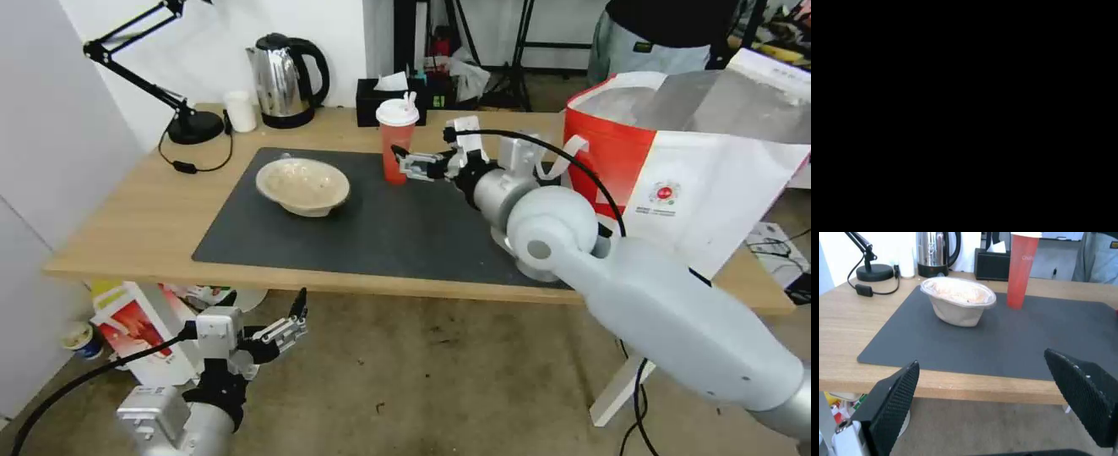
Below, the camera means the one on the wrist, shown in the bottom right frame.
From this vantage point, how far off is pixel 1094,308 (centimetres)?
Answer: I'd say 57.6 centimetres.
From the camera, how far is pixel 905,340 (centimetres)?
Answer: Approximately 35.2 centimetres.
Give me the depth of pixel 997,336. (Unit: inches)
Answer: Its depth is about 15.3 inches.
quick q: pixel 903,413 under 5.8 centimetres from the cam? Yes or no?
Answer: no
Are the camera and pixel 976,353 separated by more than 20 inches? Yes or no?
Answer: no
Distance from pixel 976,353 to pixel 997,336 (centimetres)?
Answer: They're about 8.5 centimetres apart.
